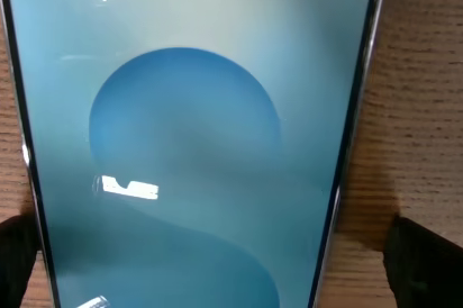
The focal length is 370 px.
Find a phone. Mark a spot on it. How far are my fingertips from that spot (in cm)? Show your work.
Where the fingertips would meet: pixel (212, 235), depth ~ 9.5 cm
Phone: pixel (190, 10), depth ~ 7.1 cm
Ahead = object depth - fingertip depth = 7.1 - 9.5 = -2.4 cm
Right of the fingertips ~ -0.4 cm
Down from the fingertips ~ -5.2 cm
Total distance = sqrt(ahead**2 + right**2 + down**2) = sqrt((-2.4)**2 + (-0.4)**2 + (-5.2)**2) = 5.7 cm
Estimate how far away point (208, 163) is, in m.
0.08
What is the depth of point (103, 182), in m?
0.09
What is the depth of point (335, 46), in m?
0.07
